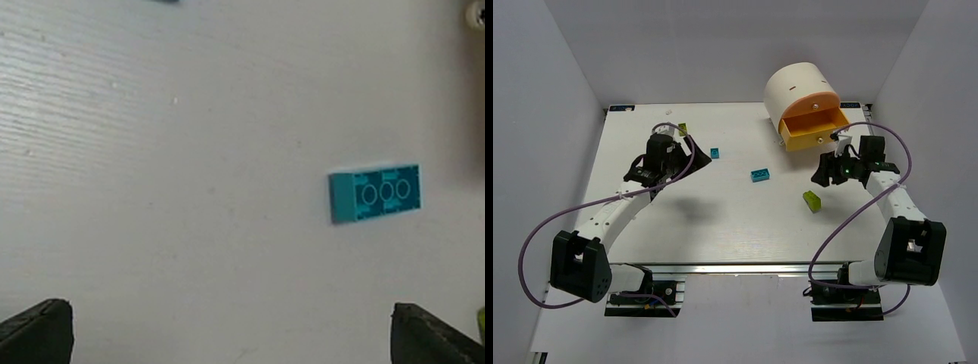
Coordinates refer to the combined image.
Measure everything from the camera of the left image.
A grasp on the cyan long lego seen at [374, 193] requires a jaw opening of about 0.031 m.
